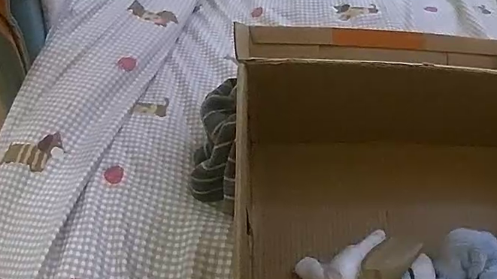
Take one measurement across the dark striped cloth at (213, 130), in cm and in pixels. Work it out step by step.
Real size: about 11.1 cm
Edges: (210, 205), (215, 86)
Apparent size = sqrt((215 - 210)^2 + (205 - 86)^2) = 119 px
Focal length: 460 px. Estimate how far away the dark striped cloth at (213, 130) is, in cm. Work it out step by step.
Distance = focal length * real size / apparent size = 460 * 11.1 / 119 = 42.9 cm
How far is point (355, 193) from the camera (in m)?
0.369
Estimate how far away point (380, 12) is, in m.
0.683
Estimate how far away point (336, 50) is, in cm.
46.4
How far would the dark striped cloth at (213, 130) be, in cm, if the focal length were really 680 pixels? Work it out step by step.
Distance = focal length * real size / apparent size = 680 * 11.1 / 119 = 63.4 cm
